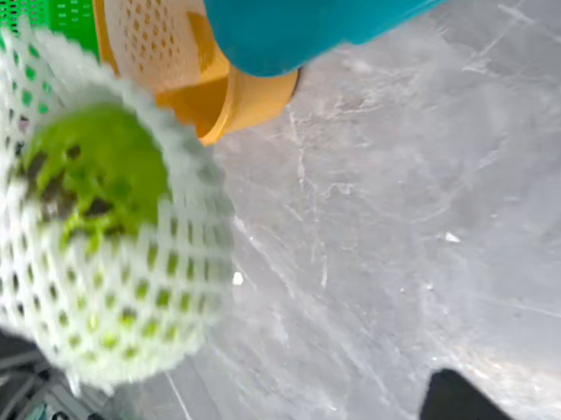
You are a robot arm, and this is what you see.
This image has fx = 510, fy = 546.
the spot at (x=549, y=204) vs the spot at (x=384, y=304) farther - the spot at (x=384, y=304)
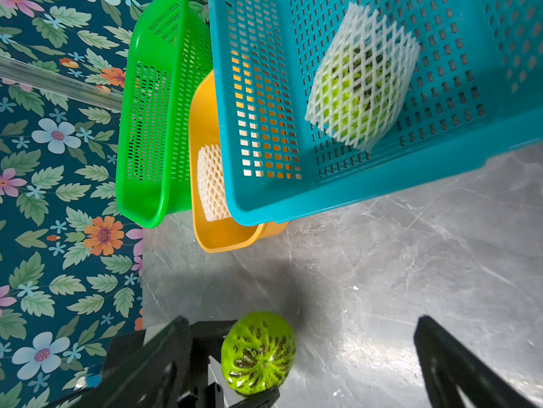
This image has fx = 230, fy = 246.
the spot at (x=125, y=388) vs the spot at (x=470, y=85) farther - the spot at (x=470, y=85)
